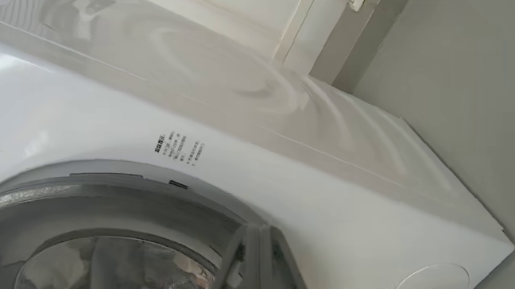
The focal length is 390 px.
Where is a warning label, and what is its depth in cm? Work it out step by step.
Pixel: (181, 148)
Edges: (158, 138), (200, 156)
Size in pixels = √((200 - 158)² + (156 - 138)²) = 46 px
Physical size ≈ 4.6 cm
Distance = focal length × physical size / size in pixels = 390 × 4.6 / 46 = 39.0 cm
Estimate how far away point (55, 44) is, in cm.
37.4
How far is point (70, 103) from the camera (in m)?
0.363
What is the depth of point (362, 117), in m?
0.625
